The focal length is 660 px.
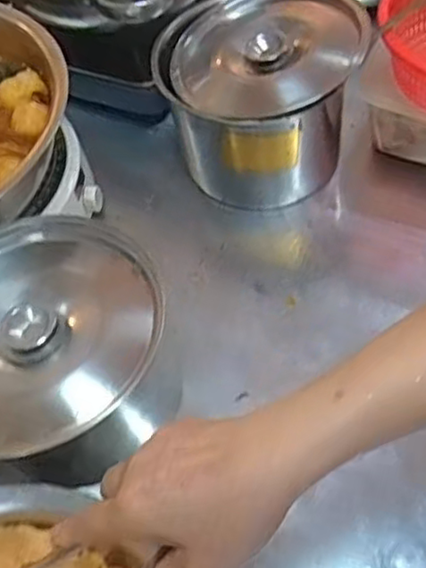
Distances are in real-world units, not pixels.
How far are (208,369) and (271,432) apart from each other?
277 mm

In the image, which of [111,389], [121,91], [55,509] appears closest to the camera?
[55,509]

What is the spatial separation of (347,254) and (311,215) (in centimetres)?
6.4

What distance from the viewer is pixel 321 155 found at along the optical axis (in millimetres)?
711

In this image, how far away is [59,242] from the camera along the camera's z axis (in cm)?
55.2

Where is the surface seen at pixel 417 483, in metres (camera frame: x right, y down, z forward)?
(0.168, 0.164, 0.522)

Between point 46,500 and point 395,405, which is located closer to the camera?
point 395,405

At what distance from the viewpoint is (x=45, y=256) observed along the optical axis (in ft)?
1.797

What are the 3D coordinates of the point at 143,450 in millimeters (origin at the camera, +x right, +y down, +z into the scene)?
(-37, 90, 360)

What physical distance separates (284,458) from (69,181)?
0.428 m

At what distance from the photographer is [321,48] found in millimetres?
669

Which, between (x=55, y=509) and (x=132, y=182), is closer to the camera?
(x=55, y=509)

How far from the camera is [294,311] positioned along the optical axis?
0.638m

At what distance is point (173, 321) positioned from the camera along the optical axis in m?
0.630

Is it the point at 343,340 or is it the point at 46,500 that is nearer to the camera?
the point at 46,500

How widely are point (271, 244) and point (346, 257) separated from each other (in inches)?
3.63

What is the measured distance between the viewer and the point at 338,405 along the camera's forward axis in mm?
334

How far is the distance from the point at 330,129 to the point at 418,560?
17.16 inches

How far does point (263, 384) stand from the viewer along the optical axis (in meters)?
0.602

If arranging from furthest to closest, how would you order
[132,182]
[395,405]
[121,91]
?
1. [132,182]
2. [121,91]
3. [395,405]

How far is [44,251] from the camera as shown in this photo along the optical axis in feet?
1.800

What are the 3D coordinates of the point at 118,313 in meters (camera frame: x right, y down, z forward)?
(-0.076, 0.024, 0.553)

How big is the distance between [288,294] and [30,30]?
1.152ft
